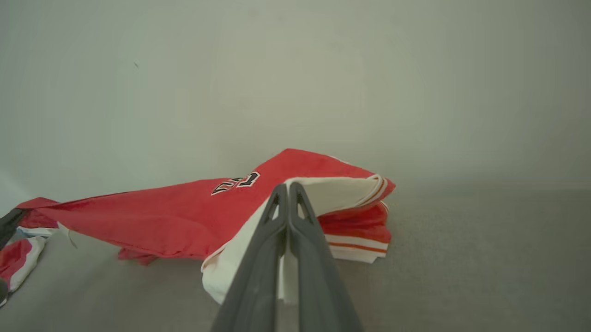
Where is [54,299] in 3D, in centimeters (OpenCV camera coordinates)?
(-37.5, 18.0, 32.1)

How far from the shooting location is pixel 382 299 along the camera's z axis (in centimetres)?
20.0

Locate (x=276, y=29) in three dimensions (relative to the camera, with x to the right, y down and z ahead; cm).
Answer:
(-3.0, -23.3, 33.4)

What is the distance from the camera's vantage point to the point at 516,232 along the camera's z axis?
8.66 inches

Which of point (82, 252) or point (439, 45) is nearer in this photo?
point (439, 45)

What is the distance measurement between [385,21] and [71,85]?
0.65m

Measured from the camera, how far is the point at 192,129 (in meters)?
0.48

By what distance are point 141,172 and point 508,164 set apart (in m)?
0.82

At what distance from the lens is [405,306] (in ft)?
0.62

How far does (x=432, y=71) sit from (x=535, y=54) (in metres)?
0.13

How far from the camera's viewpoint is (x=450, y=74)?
32.1cm

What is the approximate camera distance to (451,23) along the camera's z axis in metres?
0.28

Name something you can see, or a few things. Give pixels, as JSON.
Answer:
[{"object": "garment", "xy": [162, 212]}]

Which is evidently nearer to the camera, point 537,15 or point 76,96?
point 537,15

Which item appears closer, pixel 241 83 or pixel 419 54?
pixel 419 54

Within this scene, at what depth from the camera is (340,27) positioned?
1.037ft

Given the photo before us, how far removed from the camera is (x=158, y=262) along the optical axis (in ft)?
1.06

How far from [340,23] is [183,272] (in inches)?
16.00
